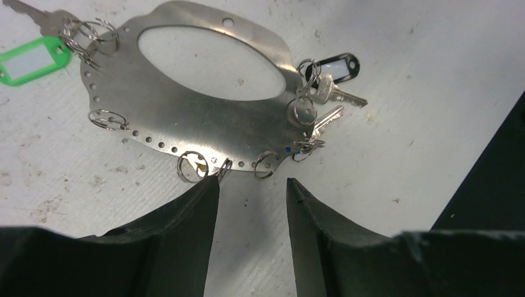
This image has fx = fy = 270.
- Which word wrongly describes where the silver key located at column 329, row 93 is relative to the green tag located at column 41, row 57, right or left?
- left
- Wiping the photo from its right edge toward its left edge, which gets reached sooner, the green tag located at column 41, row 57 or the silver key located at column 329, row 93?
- the silver key
